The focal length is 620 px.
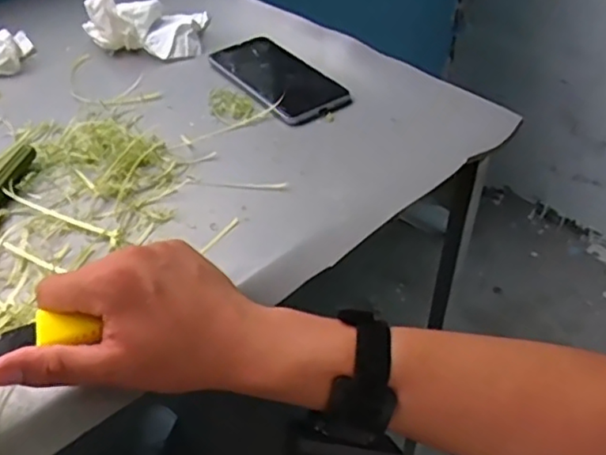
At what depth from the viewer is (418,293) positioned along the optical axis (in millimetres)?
1585

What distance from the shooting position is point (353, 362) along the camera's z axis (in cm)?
34.7

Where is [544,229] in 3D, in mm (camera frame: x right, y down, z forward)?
(701, 7, 1814)

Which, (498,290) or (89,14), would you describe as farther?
(498,290)

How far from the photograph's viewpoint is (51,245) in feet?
1.533

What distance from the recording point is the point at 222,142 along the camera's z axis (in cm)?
55.7

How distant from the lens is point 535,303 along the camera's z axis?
1584 millimetres

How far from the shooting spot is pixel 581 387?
1.117 feet

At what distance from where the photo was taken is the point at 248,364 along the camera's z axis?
1.131 feet

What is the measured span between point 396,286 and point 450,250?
101.2cm

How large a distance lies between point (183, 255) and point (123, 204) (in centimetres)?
14.1

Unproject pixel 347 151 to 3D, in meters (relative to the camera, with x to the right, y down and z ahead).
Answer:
(0.039, -0.067, 0.548)

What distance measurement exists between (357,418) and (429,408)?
0.040m

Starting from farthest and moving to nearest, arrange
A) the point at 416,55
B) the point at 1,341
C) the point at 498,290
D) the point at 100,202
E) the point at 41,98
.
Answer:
the point at 416,55 > the point at 498,290 > the point at 41,98 > the point at 100,202 > the point at 1,341

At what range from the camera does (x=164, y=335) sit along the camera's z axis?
333mm

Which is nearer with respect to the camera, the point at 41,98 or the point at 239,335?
the point at 239,335

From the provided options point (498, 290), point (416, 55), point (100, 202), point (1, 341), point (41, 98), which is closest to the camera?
point (1, 341)

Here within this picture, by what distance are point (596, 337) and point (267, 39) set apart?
47.47 inches

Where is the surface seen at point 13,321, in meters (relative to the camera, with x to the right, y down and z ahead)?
(-0.190, 0.062, 0.402)

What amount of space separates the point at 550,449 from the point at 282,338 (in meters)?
0.159

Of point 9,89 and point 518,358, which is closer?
point 518,358

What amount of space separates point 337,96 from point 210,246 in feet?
0.734

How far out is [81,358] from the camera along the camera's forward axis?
1.094 feet
